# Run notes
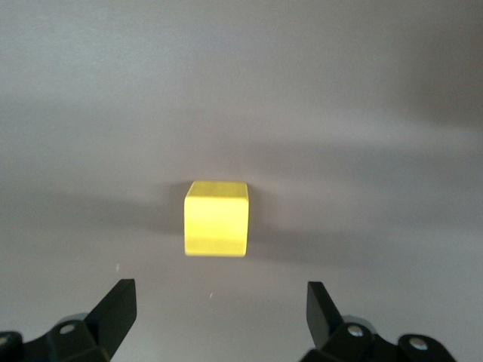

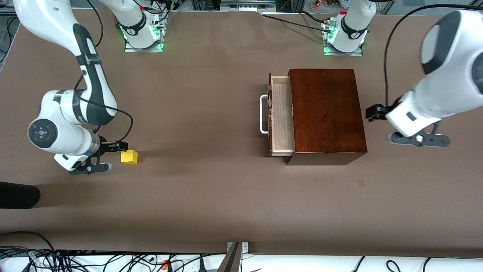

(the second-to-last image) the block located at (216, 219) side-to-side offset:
9 millimetres to the left
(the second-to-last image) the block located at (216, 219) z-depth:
229 millimetres
